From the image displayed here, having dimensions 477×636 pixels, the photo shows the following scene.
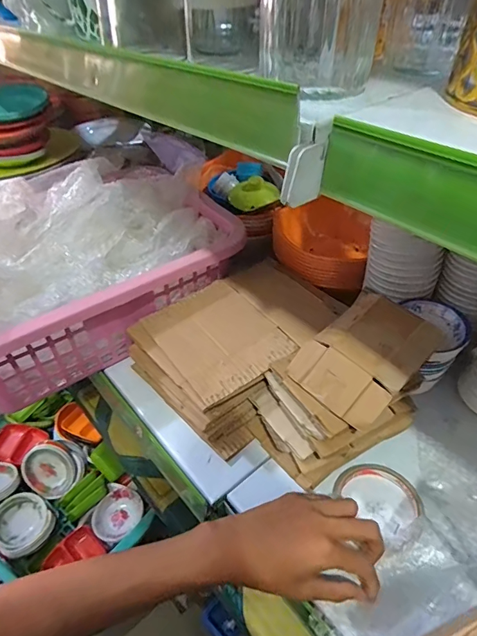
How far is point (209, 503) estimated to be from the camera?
43.5 cm

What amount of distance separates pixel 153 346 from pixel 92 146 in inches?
26.89

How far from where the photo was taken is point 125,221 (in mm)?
583

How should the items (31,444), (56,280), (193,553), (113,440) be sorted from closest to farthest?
(193,553) → (56,280) → (113,440) → (31,444)

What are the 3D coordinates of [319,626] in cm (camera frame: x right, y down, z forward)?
(6.9, 26.3, 34.9)

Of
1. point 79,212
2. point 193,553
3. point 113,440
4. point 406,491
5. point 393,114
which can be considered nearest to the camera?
point 393,114

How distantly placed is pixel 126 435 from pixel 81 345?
0.196 meters

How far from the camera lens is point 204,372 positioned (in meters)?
0.449

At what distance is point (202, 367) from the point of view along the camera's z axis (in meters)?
0.453

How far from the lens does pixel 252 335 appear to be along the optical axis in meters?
0.483

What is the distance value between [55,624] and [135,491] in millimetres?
440

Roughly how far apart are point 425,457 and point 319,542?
195 millimetres

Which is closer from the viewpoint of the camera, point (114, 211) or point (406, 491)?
point (406, 491)

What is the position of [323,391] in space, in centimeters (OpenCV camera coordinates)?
(8.1, 7.0, 39.0)

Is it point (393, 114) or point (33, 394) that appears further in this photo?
point (33, 394)

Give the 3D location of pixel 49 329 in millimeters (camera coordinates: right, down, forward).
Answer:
(-204, 13, 441)

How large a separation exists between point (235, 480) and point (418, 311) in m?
0.298

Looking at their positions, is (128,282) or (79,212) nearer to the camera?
(128,282)

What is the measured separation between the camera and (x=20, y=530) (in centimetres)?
72.3

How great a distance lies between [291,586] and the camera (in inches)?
13.22

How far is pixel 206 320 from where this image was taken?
1.649 ft

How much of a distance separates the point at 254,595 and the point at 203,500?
16.4 centimetres

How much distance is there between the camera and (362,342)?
0.403 m
